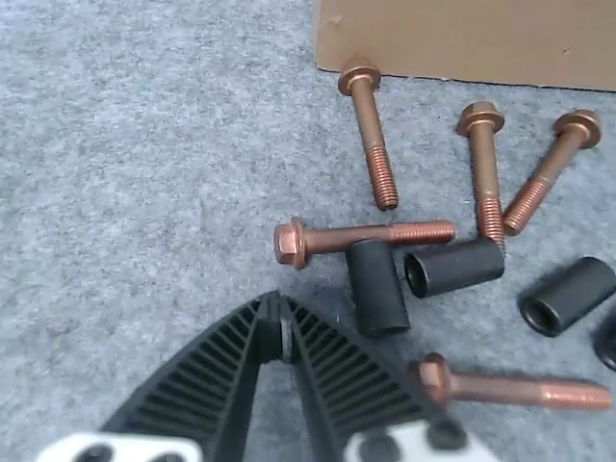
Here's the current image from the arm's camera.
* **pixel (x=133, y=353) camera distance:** 15.6 cm
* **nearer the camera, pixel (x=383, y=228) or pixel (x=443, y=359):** pixel (x=443, y=359)
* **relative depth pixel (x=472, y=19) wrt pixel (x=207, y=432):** 10.9 cm
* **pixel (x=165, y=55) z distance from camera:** 21.7 cm
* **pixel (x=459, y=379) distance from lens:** 15.1 cm
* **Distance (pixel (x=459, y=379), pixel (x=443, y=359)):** 1.0 cm
